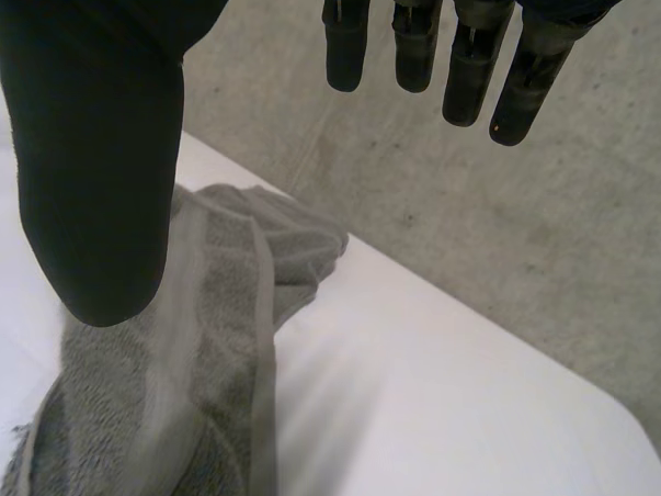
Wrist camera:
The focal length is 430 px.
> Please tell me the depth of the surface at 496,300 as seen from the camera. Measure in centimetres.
Approximately 69.4 centimetres.
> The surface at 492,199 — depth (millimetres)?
The depth is 661 millimetres.
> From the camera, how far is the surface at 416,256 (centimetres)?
That's 72.2 centimetres.
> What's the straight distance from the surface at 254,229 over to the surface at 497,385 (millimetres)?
The distance is about 347 millimetres.
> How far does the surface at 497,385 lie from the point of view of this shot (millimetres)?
The camera is 527 millimetres from the surface at 497,385.
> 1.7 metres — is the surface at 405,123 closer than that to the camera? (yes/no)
yes
